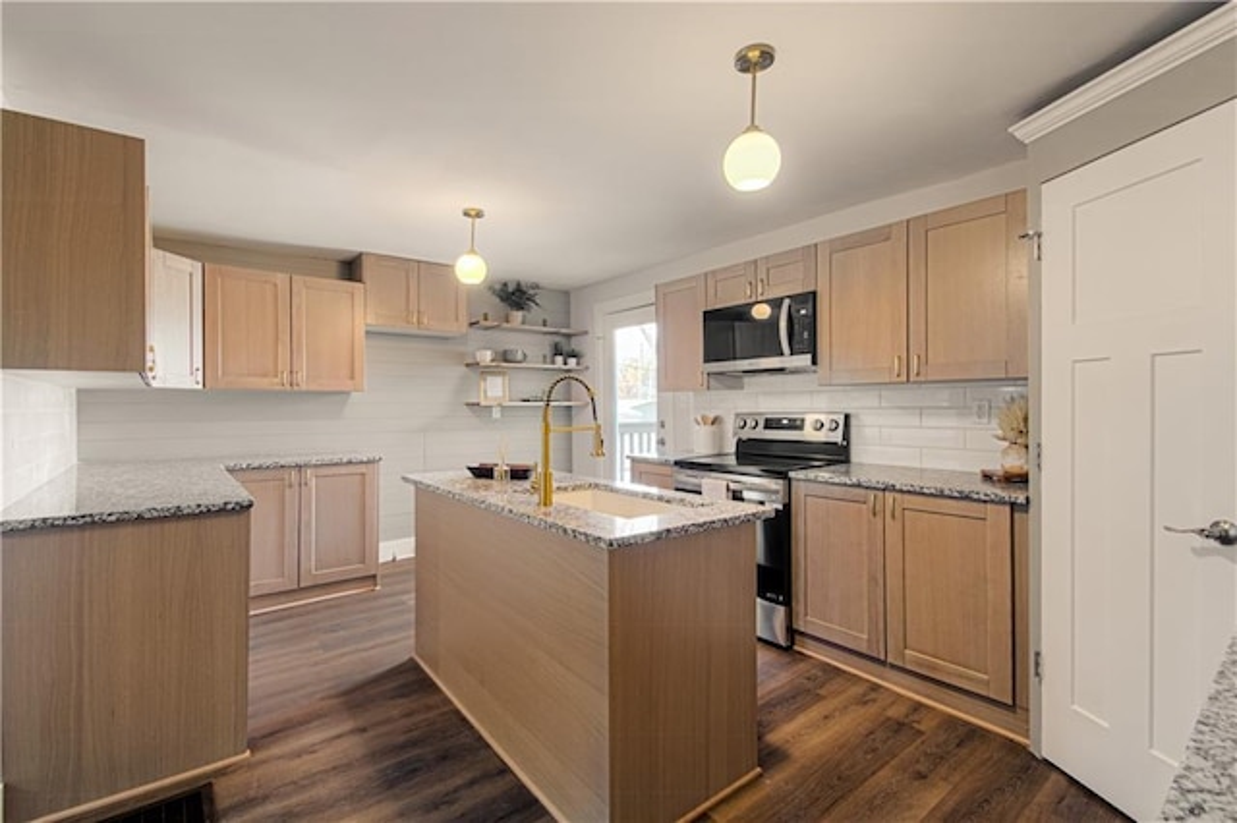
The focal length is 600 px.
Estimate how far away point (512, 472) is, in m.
2.676
